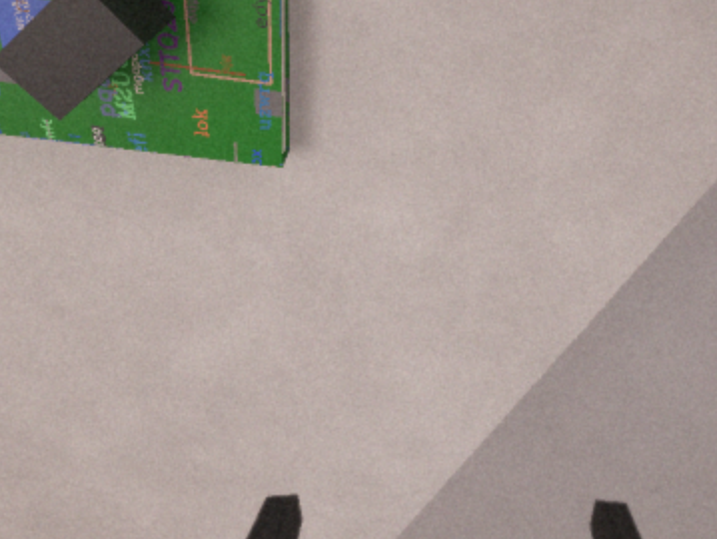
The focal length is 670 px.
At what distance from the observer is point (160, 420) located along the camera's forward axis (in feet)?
1.722

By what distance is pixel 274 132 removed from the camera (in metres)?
0.357

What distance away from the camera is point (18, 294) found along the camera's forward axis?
18.32 inches

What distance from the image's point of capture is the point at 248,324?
46.2cm

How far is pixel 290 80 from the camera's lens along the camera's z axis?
362 mm

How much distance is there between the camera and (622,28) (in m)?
0.326

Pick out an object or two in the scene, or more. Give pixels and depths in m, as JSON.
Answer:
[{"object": "block", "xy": [82, 36], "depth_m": 0.297}]
